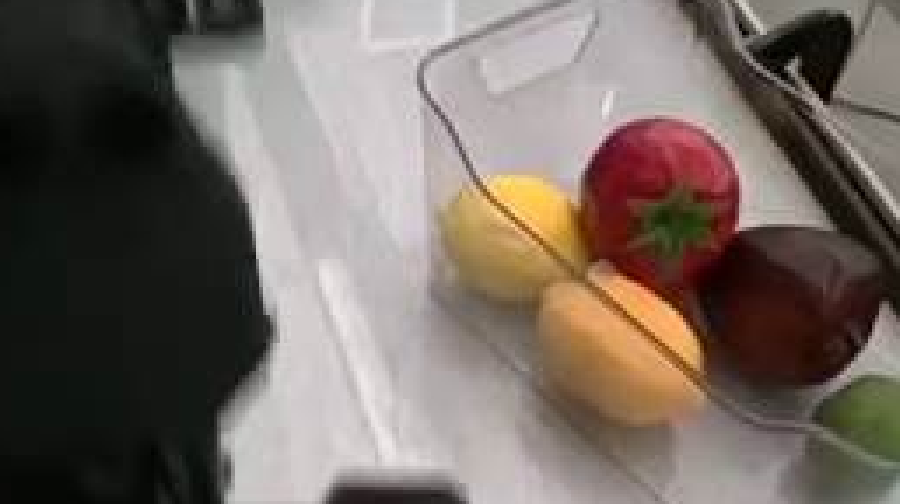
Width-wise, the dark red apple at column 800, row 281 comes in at 72mm.
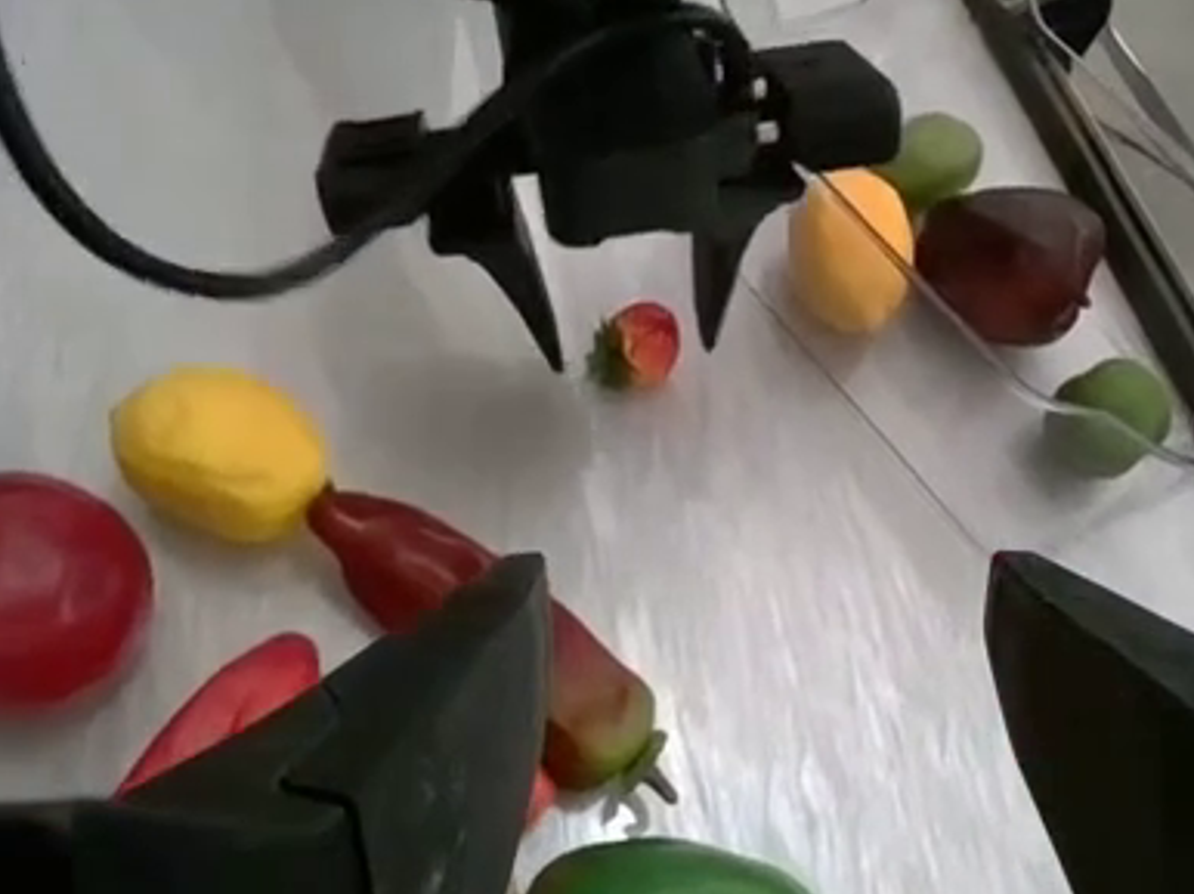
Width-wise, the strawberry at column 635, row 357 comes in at 32mm.
